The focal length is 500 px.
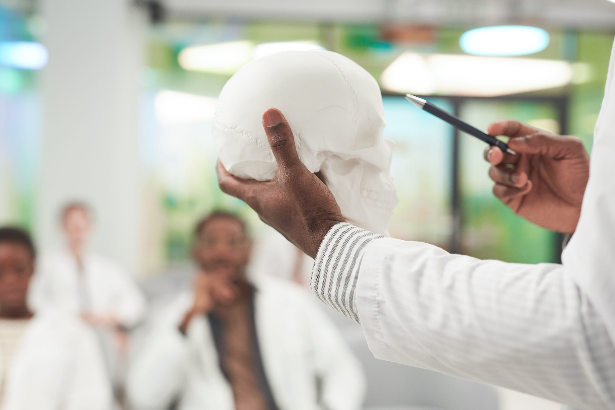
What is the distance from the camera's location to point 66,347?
200cm

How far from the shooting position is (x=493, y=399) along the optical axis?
208cm

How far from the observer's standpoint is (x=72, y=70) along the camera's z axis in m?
4.14

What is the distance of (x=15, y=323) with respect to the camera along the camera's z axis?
211cm

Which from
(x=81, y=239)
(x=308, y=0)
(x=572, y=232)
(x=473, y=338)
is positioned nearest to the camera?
(x=473, y=338)

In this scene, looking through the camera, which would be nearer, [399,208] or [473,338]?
[473,338]

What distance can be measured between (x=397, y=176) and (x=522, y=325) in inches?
183

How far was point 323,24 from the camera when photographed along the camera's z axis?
188 inches

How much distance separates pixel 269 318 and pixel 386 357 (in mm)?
1703

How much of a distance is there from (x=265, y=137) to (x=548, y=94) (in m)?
5.15

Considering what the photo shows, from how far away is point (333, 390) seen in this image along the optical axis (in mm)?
2195

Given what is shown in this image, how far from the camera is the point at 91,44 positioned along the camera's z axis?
163 inches

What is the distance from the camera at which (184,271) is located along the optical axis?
430 centimetres

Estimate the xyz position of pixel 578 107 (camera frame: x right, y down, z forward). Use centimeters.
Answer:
(282, -102, 517)

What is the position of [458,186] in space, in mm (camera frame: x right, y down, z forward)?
(1558, -191, 5137)

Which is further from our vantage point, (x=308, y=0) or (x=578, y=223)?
(x=308, y=0)

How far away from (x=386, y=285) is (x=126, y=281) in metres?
3.73

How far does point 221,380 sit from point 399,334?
1739 mm

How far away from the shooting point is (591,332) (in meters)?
0.49

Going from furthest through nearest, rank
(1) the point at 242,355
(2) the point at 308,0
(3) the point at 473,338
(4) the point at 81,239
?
(2) the point at 308,0 > (4) the point at 81,239 > (1) the point at 242,355 > (3) the point at 473,338

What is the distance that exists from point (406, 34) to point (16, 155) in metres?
3.72

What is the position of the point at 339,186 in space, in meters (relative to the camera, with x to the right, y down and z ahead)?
(0.06, -0.03, 0.88)

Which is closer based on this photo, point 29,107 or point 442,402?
point 442,402
